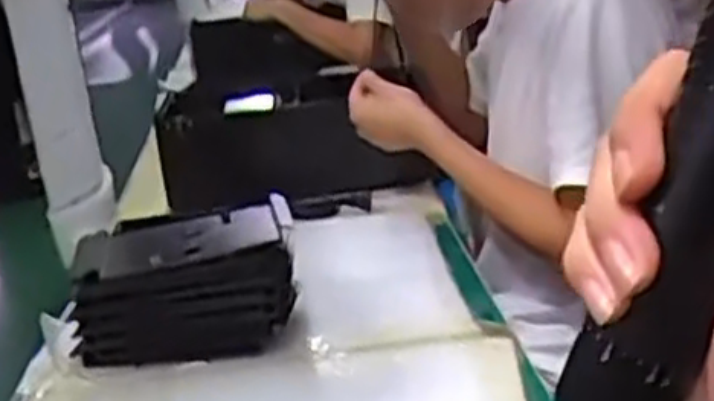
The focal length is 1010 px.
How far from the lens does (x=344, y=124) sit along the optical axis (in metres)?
1.244

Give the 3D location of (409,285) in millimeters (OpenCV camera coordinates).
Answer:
(54, 88, 1035)

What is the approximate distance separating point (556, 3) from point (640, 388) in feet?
2.865

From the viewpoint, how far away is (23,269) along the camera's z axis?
1503 mm

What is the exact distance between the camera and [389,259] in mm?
1057

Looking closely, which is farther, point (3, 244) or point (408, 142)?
point (3, 244)

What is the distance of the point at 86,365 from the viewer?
3.028 ft

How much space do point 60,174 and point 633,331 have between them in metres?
0.960

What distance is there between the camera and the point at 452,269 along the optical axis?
1099 mm

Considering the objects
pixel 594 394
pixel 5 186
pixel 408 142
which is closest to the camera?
pixel 594 394

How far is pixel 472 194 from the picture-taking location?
118.8cm

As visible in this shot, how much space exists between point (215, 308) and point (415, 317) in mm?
221

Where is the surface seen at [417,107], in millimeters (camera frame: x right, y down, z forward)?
(71, -109, 1176)

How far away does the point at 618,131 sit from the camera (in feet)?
0.865

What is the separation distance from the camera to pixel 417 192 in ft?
4.251

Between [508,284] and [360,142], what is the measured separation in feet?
0.824

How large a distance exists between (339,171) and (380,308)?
0.944ft

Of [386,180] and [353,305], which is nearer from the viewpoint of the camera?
[353,305]

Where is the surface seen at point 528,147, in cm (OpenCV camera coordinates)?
(20.2, -6.3, 117.6)

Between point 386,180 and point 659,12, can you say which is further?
point 386,180

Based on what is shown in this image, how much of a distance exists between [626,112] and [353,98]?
3.268ft

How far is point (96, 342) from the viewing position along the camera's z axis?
0.916m

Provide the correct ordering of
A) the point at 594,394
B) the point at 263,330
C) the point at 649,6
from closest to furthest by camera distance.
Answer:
the point at 594,394 → the point at 263,330 → the point at 649,6
